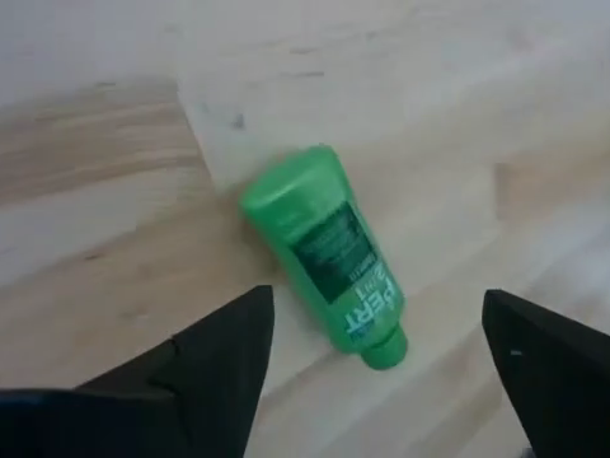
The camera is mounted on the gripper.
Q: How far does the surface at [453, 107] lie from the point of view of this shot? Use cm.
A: 18.9
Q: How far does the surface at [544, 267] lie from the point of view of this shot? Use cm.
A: 25.7
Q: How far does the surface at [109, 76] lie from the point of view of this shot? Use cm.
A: 12.5
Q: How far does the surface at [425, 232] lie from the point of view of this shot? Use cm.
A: 19.8
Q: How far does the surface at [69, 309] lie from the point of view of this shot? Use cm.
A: 13.4
